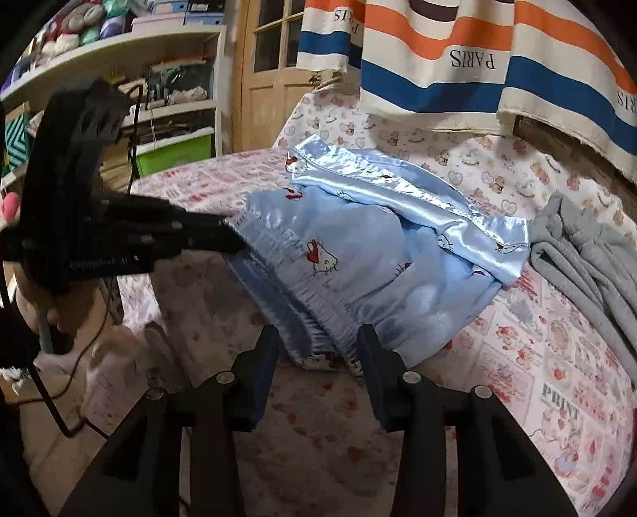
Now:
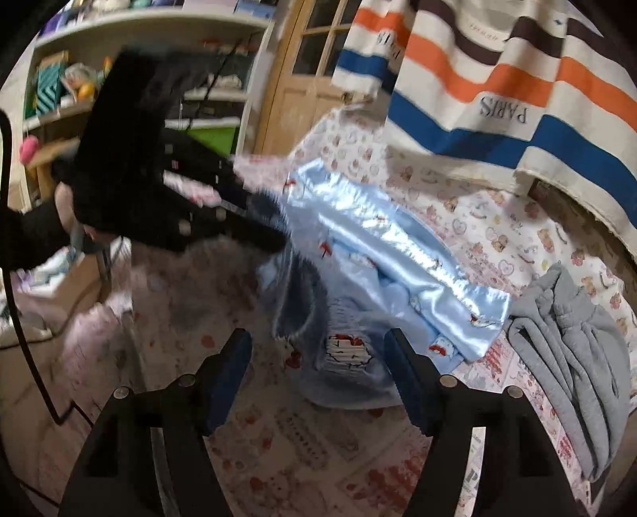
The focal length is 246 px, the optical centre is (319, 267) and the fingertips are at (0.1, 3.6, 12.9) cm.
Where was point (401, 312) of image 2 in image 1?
[433, 251]
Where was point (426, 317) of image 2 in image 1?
[457, 252]
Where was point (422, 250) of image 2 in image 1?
[434, 197]
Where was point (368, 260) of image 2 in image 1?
[389, 209]
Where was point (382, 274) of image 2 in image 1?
[406, 221]
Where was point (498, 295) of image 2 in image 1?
[515, 221]
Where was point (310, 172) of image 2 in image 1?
[309, 146]
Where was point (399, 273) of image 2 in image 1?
[423, 216]
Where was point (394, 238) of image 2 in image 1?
[405, 189]
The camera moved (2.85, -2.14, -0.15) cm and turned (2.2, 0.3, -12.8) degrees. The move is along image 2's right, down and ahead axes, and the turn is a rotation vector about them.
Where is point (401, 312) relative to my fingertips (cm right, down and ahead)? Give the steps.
Same point in image 1: (433, 251)
Lens distortion: too large to triangulate
Depth by eye: about 19.0 cm
Right of the camera: about 6.7 cm
Down from the camera: about 3.6 cm
From the fingertips = (right, down, depth) - fingertips = (6.7, 3.6, 19.0) - (0.1, 3.6, 12.9) = (6.6, 0.0, 6.1) cm
Would the fingertips close on that exact spot? no
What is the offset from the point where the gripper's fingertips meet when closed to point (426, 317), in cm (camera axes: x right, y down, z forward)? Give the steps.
Same point in image 1: (457, 252)
Lens distortion: too large to triangulate
Depth by eye: about 19.1 cm
Right of the camera: about 9.1 cm
Down from the camera: about 4.2 cm
From the fingertips = (right, down, depth) - fingertips = (9.1, 4.2, 19.1) - (0.1, 3.6, 12.9) = (9.0, 0.6, 6.2) cm
Would the fingertips close on that exact spot? no
